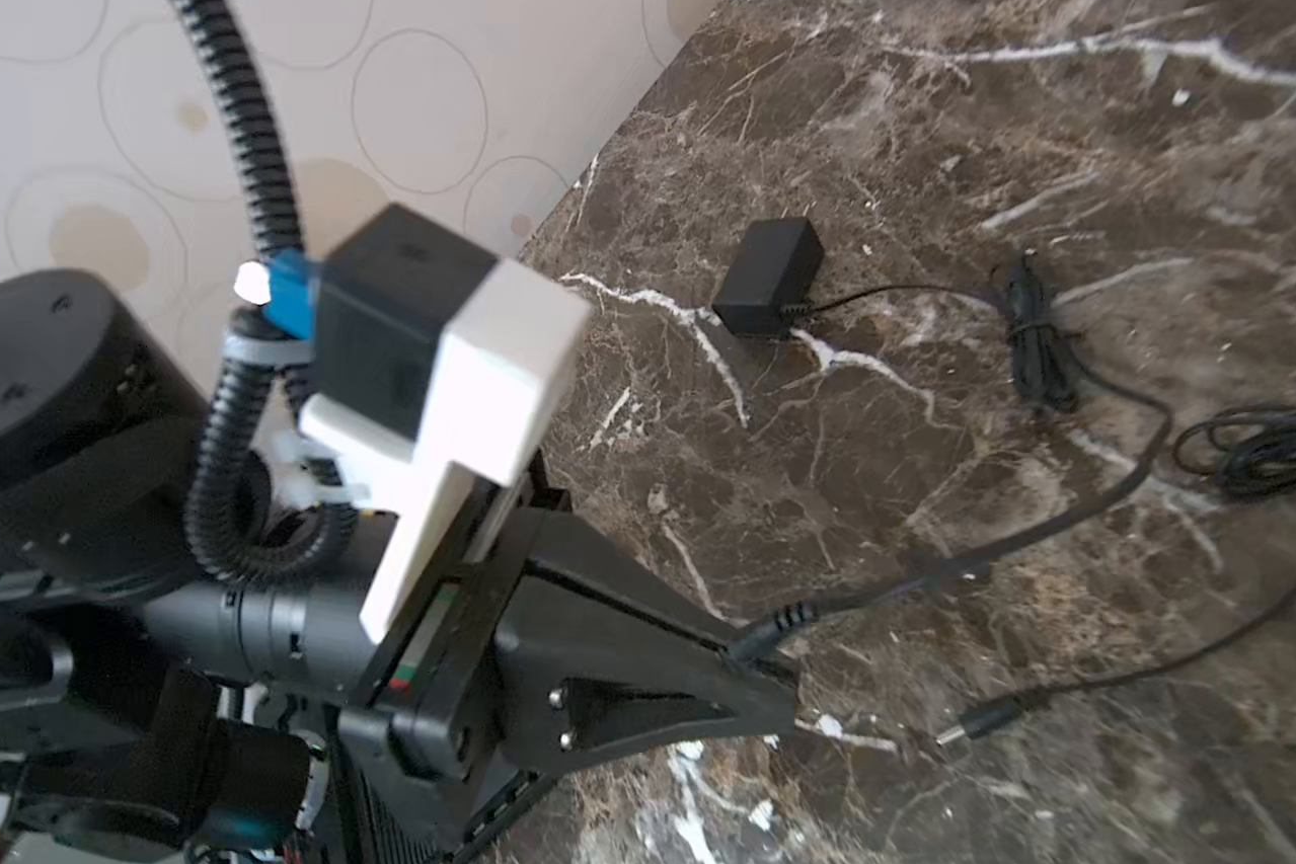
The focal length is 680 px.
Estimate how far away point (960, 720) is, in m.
0.220
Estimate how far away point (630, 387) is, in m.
0.395
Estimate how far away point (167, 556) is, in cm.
17.2
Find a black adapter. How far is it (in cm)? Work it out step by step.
Location: (774, 265)
Edge pixels: (733, 259), (806, 292)
Apparent span = sqrt((806 - 733)**2 + (292 - 259)**2) = 80 px
Physical span ~ 3.9 cm
Depth = focal length * physical span / apparent span = 680 * 3.9 / 80 = 33.1 cm
